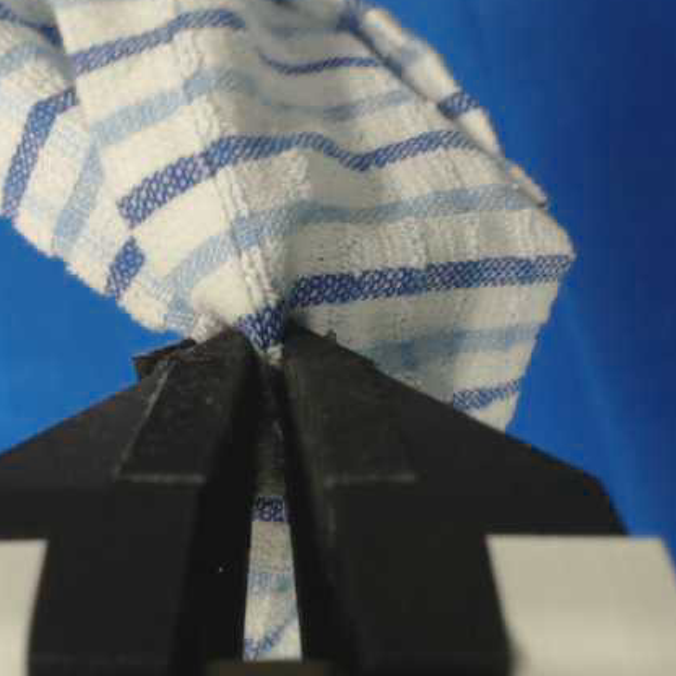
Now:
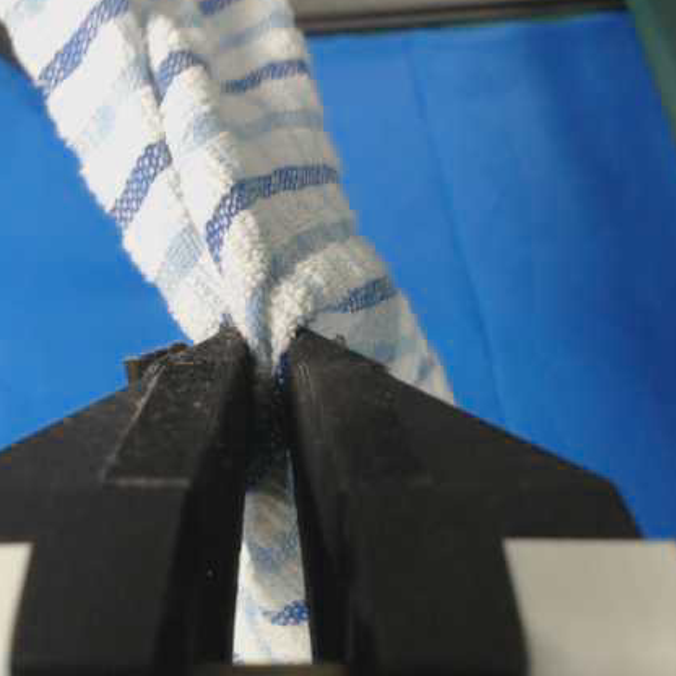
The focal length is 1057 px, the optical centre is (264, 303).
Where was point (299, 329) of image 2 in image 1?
moved
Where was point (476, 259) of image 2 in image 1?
out of view
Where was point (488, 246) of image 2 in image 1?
out of view
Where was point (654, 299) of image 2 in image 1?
out of view
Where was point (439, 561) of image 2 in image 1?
on the gripper
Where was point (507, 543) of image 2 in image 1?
on the gripper
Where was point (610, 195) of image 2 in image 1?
out of view
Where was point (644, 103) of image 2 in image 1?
out of view
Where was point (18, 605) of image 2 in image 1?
on the gripper
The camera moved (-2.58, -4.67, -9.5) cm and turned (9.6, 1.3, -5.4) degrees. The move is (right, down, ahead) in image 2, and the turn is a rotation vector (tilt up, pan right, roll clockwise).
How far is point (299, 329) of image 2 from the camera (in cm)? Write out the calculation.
Match in image 1: it moved, so can't triangulate
Estimated depth: about 14.5 cm
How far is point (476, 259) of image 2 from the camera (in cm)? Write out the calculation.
Match in image 1: out of view, so can't triangulate
Estimated depth: about 61.2 cm
